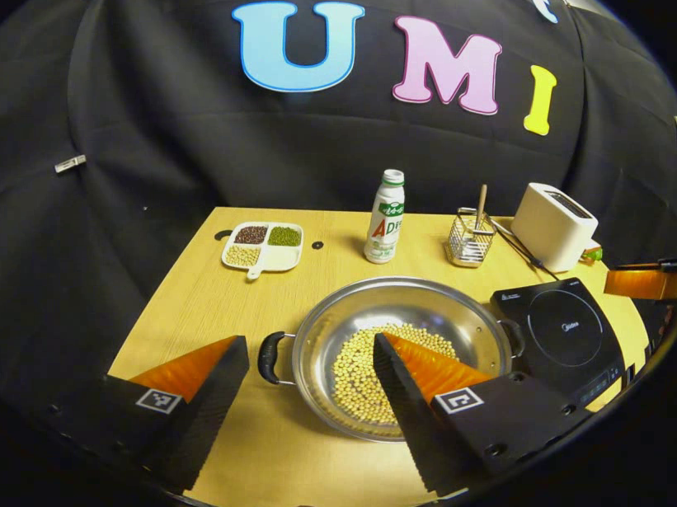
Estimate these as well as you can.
Query: Do you know how wide the divided seed dish is in centimeters? Number only.
Result: 16.1
Query: Say the depth of the white bottle. In centimeters, please. Number only.
Result: 45.6
Query: Of the divided seed dish and the steel pot, which lies nearer to the camera?
Result: steel pot
Query: distance between the steel pot at (397, 307) and the white bottle at (385, 218) in centimeters? Number only.
Result: 18.0
Query: Give me the direct distance from the divided seed dish at (263, 244) to the wooden table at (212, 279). In centimeters, please. Number only.
Result: 13.4
